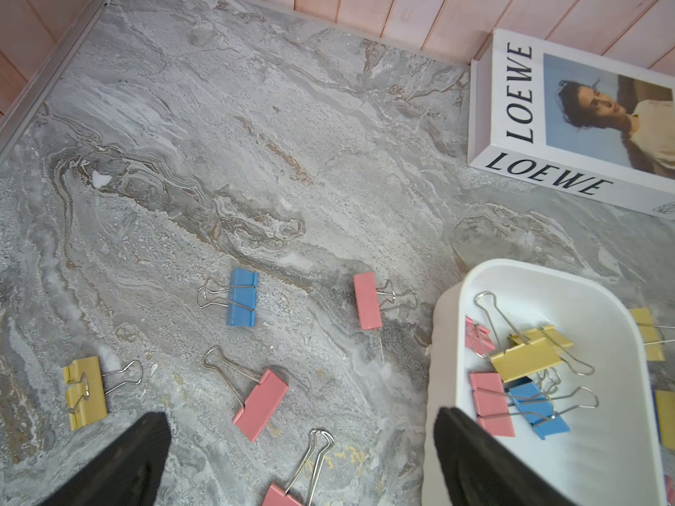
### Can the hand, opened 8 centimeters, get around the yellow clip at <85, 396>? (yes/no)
yes

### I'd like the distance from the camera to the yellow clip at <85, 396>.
22.7 centimeters

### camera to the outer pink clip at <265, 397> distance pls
24.7 centimeters

